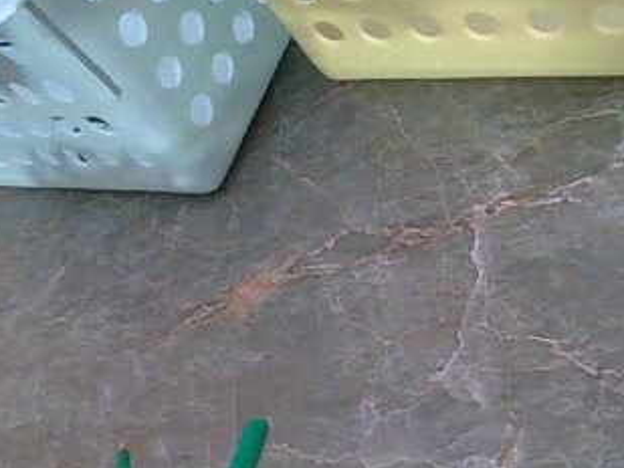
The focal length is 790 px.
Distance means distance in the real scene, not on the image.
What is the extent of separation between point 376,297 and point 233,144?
0.235 ft

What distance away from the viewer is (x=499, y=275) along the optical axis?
17.6cm

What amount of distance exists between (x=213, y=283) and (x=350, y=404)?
0.201 feet

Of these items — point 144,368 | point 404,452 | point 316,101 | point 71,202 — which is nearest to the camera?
point 404,452

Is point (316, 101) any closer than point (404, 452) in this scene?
No

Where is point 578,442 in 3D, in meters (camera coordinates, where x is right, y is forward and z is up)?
(0.050, 0.148, -0.040)

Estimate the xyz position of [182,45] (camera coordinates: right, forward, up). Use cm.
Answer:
(-3.4, 21.3, 4.9)

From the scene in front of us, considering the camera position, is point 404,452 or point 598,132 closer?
point 404,452

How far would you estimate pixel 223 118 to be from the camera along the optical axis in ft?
0.750

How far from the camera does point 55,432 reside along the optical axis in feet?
0.715

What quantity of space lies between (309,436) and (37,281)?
0.421 feet

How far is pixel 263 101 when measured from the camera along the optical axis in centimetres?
25.1

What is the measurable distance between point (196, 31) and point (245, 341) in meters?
0.084

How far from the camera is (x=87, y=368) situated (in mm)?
226

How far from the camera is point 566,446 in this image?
14.8 cm

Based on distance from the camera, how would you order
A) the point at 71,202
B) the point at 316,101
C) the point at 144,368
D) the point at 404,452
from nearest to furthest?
the point at 404,452 → the point at 144,368 → the point at 316,101 → the point at 71,202

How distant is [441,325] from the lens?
0.578 feet

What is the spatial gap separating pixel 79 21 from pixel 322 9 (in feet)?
0.193

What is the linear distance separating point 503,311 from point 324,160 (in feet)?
0.245

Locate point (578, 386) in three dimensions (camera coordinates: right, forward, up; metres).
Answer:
(0.052, 0.154, -0.030)

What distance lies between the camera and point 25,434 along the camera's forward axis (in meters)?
0.224

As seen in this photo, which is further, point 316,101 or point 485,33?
point 316,101

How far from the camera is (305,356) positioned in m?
0.190
